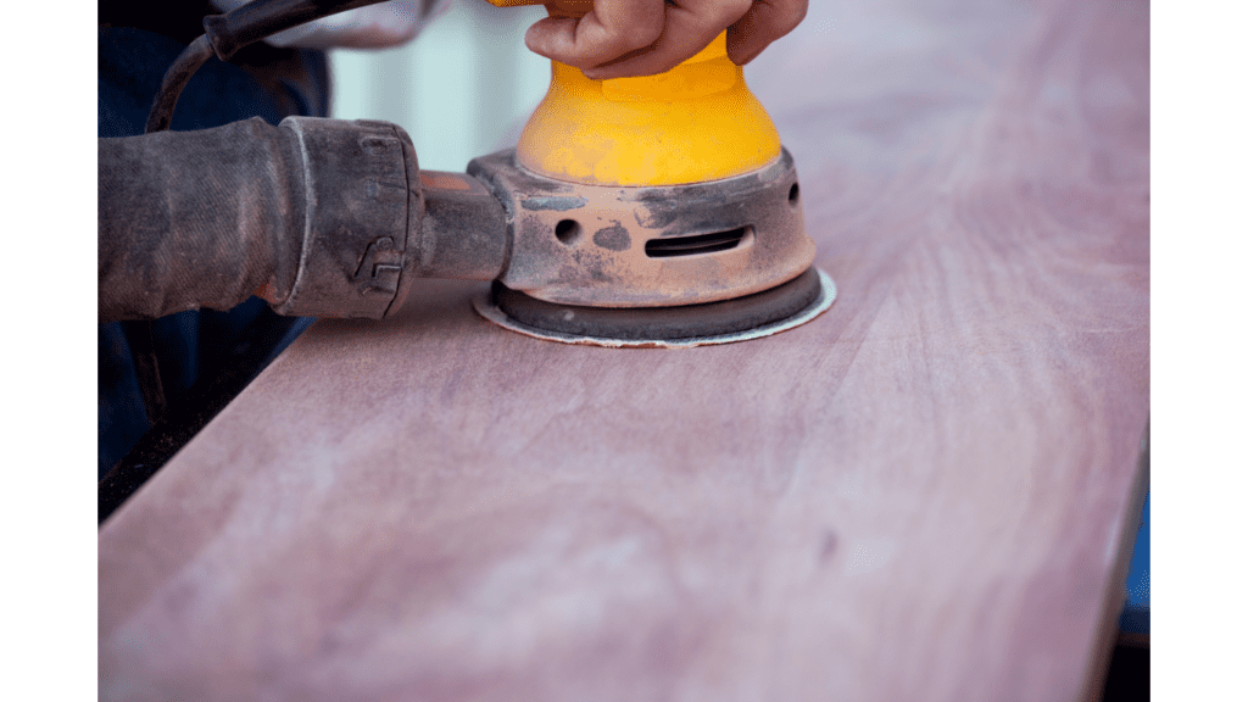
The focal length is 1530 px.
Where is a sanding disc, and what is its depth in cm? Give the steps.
Location: (663, 318)
Endpoints: (483, 316), (830, 304)
Size in pixels = √((830 − 483)² + (316 − 304)²) = 347 px
Physical size ≈ 12.4 cm
Distance = focal length × physical size / size in pixels = 1530 × 12.4 / 347 = 54.7 cm
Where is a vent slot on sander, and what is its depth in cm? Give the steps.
Location: (695, 244)
Endpoints: (645, 251), (747, 235)
Size in pixels = √((747 − 645)² + (251 − 235)²) = 103 px
Physical size ≈ 3.7 cm
Distance = focal length × physical size / size in pixels = 1530 × 3.7 / 103 = 55.0 cm
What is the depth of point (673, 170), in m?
0.529
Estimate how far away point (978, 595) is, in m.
0.402
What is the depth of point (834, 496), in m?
0.439
